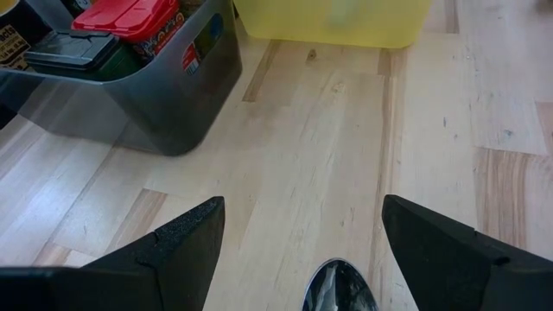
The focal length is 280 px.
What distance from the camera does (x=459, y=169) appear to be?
178 millimetres

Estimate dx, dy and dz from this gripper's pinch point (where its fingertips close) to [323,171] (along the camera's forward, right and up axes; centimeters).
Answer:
(8.2, 2.0, 1.0)

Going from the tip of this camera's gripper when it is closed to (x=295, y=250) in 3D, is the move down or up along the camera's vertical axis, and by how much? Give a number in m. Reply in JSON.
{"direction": "down", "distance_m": 0.035}

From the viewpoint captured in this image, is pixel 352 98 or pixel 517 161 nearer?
pixel 517 161

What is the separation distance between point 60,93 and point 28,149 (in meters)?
0.109

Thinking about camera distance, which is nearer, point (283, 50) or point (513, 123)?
point (513, 123)

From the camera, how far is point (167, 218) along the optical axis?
18.7cm

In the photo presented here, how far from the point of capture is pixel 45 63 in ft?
0.556

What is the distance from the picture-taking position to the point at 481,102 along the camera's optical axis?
20.5cm

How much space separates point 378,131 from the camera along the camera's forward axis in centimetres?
20.3

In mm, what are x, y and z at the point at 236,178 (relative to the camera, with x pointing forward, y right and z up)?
(198, -30, -14)

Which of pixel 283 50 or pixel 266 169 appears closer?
pixel 266 169

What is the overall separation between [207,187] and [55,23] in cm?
17.6

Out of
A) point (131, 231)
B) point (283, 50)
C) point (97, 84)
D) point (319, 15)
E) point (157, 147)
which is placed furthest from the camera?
point (283, 50)

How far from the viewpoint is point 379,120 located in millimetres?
209

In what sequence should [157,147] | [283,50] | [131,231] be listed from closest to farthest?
[131,231]
[157,147]
[283,50]

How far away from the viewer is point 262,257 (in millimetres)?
164

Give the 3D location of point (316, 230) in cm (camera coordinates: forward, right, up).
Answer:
(16.9, 2.3, -4.3)

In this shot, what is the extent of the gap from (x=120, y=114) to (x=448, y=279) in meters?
0.194

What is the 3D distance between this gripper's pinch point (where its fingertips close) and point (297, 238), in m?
0.065

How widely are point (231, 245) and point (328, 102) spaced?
0.436ft

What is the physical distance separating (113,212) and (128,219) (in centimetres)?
1.5

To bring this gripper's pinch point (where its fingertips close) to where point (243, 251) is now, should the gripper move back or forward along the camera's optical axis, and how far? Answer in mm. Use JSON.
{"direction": "forward", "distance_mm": 59}

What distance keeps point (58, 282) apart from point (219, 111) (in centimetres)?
21.1

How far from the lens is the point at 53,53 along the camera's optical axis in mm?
168

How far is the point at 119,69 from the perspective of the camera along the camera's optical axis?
0.562ft

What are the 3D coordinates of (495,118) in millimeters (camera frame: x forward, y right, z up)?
(196, 153, 28)
